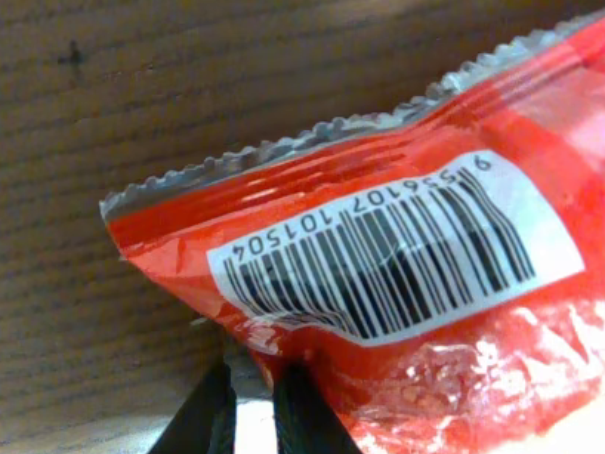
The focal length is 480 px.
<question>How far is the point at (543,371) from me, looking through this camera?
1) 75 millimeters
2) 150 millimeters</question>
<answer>1</answer>
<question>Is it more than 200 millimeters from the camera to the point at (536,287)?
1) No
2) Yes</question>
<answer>1</answer>
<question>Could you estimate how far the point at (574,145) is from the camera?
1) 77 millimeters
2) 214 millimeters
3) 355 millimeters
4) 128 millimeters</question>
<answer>1</answer>
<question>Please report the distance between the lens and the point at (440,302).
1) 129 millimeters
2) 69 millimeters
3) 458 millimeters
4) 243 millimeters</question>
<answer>2</answer>
